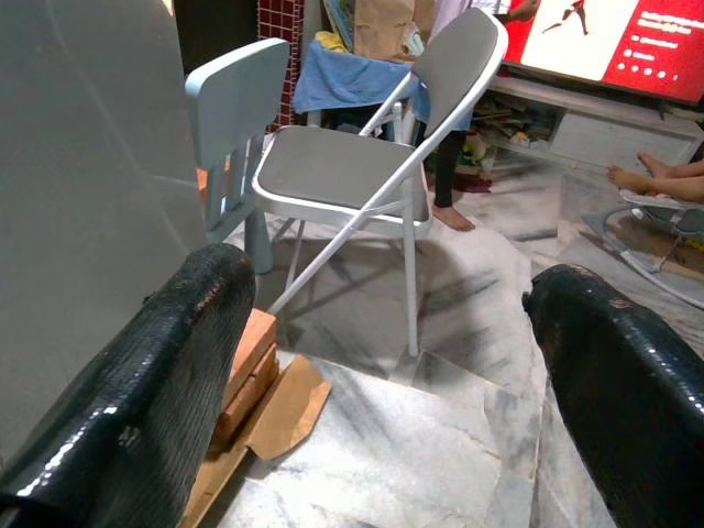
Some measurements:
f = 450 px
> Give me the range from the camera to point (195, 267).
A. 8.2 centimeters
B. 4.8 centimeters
A. 8.2 centimeters
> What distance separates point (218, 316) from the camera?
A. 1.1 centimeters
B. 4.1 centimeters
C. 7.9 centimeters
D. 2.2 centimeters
C. 7.9 centimeters
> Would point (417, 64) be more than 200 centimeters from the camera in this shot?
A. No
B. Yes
A. No
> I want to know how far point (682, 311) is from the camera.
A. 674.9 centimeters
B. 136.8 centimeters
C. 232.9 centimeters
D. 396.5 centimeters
B. 136.8 centimeters
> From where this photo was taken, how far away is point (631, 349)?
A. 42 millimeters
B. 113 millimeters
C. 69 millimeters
C. 69 millimeters
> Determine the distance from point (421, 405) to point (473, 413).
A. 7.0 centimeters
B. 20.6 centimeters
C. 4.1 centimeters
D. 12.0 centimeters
D. 12.0 centimeters
